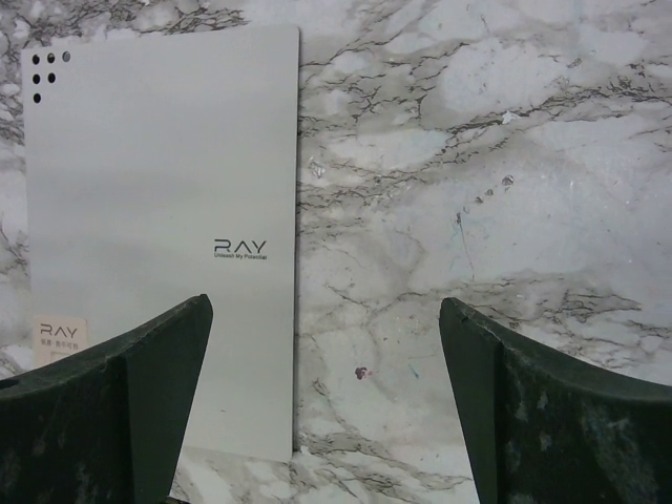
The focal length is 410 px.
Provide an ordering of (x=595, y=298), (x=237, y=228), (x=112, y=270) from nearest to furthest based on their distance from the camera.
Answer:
(x=595, y=298) → (x=237, y=228) → (x=112, y=270)

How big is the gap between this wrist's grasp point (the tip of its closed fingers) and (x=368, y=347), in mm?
138

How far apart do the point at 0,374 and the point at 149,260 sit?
22.0 cm

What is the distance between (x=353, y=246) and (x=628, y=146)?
0.17 meters

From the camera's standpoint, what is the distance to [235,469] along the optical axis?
320 millimetres

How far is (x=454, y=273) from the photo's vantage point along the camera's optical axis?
257mm

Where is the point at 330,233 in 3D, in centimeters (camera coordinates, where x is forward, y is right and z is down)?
(27.9, -0.6, -1.5)

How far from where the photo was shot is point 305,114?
0.910ft

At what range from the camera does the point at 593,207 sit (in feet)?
0.76

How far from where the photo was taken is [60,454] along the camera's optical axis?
0.232ft

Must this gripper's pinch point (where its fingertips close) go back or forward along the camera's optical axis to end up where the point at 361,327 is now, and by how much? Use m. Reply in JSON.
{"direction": "forward", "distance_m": 0.129}

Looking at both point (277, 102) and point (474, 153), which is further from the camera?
point (277, 102)

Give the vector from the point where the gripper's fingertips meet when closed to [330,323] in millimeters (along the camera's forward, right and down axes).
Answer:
(136, 0, 28)

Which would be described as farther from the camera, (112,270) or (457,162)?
(112,270)

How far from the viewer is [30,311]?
0.37m

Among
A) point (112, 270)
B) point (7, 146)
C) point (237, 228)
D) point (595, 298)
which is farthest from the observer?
point (7, 146)

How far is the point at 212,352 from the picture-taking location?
314 millimetres

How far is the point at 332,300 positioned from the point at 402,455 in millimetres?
115

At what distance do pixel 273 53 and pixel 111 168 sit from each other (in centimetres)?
16.3

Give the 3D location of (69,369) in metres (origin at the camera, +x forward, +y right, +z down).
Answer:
(0.085, -0.056, 0.024)

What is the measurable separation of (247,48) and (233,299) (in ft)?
0.58

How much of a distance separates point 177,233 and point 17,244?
0.592 feet

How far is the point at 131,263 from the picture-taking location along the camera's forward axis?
1.090ft

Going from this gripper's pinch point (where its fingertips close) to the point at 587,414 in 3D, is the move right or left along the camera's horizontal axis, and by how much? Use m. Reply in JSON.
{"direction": "right", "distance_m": 0.043}

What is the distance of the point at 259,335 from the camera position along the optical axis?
300 mm

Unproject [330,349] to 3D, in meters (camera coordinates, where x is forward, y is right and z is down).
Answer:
(0.287, -0.006, 0.065)

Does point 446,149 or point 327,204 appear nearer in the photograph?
point 446,149
